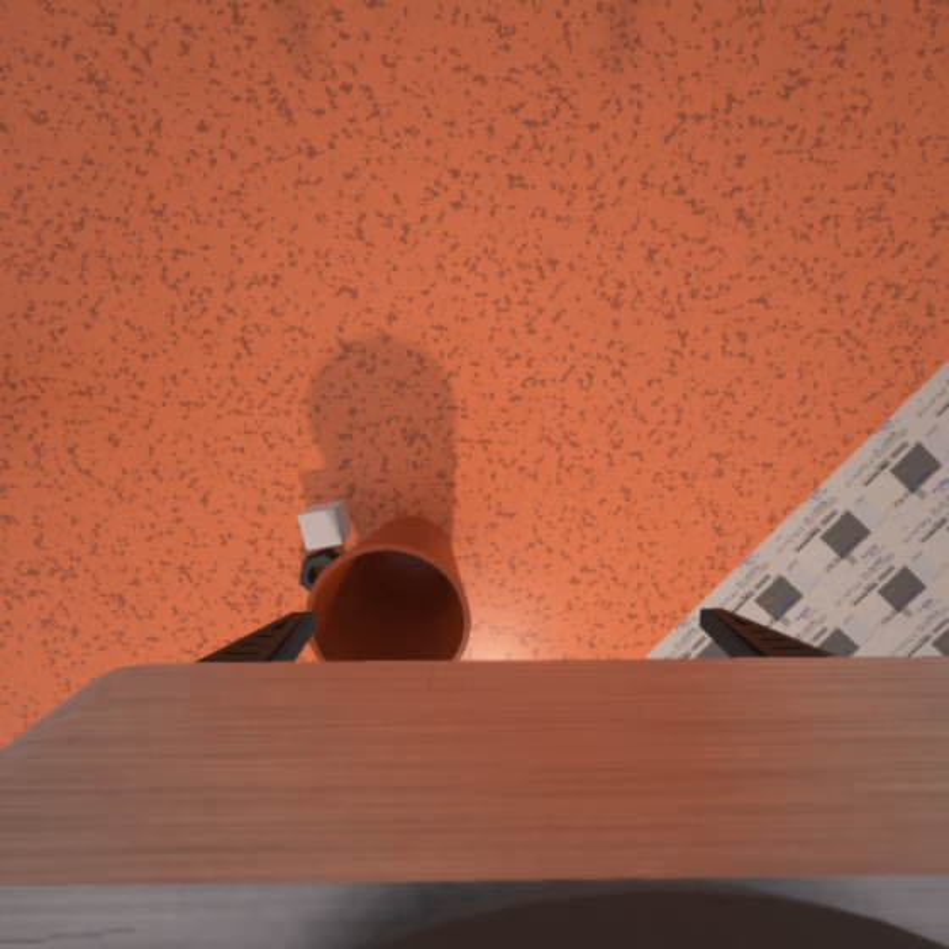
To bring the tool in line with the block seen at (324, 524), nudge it left.
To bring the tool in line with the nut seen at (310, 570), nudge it left.
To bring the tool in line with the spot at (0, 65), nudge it left.
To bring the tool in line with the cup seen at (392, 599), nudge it left.
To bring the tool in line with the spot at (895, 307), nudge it right.
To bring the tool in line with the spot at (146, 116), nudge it left.
